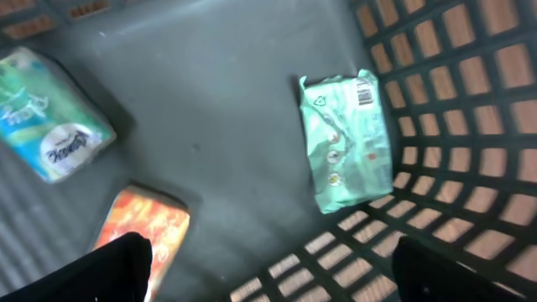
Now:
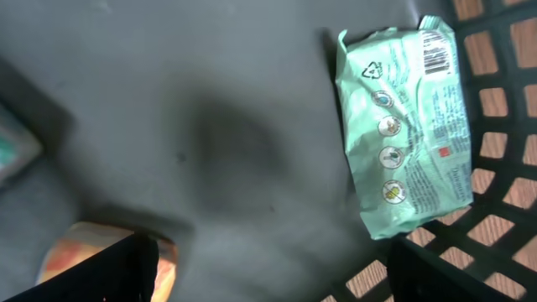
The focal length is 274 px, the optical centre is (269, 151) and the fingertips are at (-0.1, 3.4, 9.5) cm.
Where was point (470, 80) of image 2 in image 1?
[391, 111]
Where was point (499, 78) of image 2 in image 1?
[407, 110]
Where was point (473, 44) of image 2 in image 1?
[390, 89]
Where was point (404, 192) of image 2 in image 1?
[341, 179]
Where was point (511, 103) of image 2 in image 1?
[415, 126]
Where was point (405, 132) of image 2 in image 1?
[343, 141]
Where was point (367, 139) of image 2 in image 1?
[320, 146]
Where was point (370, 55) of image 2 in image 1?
[319, 92]
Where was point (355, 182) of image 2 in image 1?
[313, 176]
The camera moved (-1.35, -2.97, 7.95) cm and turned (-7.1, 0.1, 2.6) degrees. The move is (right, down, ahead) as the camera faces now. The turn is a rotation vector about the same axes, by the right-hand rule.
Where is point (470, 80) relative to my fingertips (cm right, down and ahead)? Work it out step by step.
Match in image 1: (391, 111)
Lens distortion: small
With the camera's turn undone = (391, 111) rotated by (7.1, -0.1, -2.6) degrees = (391, 70)
Disparity in x = 391 - 470 = -79 px
Pixels from centre = 391 - 269 = 122 px
Depth = (focal length * move right - pixels from centre * move ahead) / disparity = (274 * (-1.35) - 122 * 7.95) / (-79) = (-369.9 - 969.9) / (-79) = -1339.8 / (-79) = 17.0 cm
Right of the camera ~ 12.7 cm
Down from the camera ~ -4.5 cm
From the fingertips = (right, down, depth) - fingertips = (12.7, -4.5, 17.0) - (-0.1, 3.4, 9.5) = (12.8, -7.9, 7.5) cm
Between the fingers? no
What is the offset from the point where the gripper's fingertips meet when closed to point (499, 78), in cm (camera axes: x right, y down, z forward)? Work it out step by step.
Match in image 1: (407, 110)
Lens distortion: small
With the camera's turn undone = (407, 110) rotated by (7.1, -0.1, -2.6) degrees = (407, 68)
Disparity in x = 407 - 499 = -92 px
Pixels from centre = 407 - 269 = 138 px
Depth = (focal length * move right - pixels from centre * move ahead) / disparity = (274 * (-1.35) - 138 * 7.95) / (-92) = (-369.9 - 1097.1) / (-92) = -1467 / (-92) = 15.9 cm
Right of the camera ~ 13.6 cm
Down from the camera ~ -4.3 cm
From the fingertips = (right, down, depth) - fingertips = (13.6, -4.3, 15.9) - (-0.1, 3.4, 9.5) = (13.7, -7.7, 6.4) cm
Between the fingers? no
